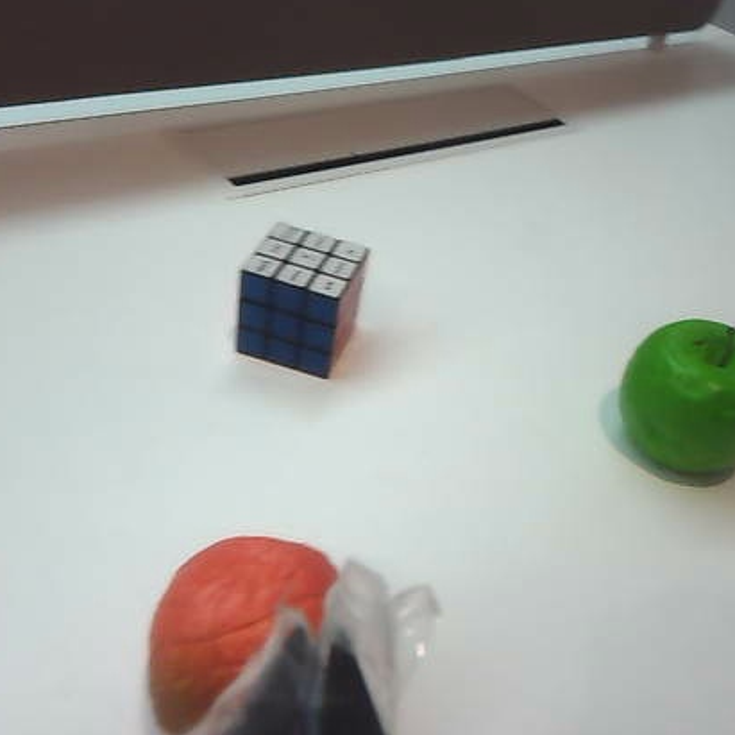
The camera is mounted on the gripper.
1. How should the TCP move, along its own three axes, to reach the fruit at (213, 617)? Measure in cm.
left 4.9, down 12.2, forward 11.6
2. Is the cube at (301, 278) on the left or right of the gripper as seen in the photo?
left
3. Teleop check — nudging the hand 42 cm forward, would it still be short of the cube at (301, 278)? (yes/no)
no
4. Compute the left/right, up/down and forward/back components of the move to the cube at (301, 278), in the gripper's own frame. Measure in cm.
left 4.4, down 10.3, forward 33.0
